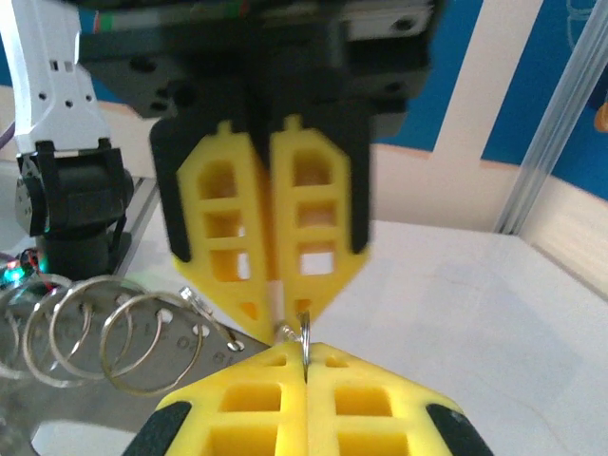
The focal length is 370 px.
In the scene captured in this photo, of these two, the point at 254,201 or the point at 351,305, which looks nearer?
the point at 254,201

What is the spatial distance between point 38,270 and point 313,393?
0.395 metres

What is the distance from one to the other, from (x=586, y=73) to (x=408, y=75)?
77.8cm

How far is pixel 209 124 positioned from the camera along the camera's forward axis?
0.093m

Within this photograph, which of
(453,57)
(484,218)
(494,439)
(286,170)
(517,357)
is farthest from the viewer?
(484,218)

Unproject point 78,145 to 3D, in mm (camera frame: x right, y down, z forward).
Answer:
(-191, -70, 316)

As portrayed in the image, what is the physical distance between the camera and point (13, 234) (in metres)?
0.460

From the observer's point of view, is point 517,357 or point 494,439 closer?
point 494,439

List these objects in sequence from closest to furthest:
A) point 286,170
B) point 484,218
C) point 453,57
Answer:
point 286,170, point 453,57, point 484,218

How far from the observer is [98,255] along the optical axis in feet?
1.227

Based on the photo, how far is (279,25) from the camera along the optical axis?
0.296 ft

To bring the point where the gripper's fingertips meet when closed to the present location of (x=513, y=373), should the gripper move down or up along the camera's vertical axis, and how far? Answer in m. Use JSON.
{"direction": "down", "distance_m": 0.122}

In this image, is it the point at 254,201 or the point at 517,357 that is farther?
the point at 517,357

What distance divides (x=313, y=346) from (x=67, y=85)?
0.326 metres

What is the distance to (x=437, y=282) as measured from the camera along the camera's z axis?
537mm

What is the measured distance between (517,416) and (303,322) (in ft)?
1.137

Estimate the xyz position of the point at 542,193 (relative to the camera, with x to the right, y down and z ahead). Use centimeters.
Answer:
(49.7, -7.2, 76.3)

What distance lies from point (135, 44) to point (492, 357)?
1.474ft

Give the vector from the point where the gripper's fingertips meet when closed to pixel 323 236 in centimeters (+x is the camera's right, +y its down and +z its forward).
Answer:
(0.4, -3.2, 0.5)

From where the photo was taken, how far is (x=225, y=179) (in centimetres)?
10.0

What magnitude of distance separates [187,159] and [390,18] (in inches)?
2.51

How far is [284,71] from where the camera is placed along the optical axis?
9.0cm

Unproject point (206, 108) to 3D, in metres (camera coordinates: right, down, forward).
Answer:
(-0.024, -0.030, 0.094)

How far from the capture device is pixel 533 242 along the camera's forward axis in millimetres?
771

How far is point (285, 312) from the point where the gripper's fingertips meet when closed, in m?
0.016

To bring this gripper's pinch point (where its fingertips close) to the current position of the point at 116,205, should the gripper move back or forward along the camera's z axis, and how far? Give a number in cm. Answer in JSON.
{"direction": "forward", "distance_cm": 25.5}

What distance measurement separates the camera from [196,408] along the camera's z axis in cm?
6.2
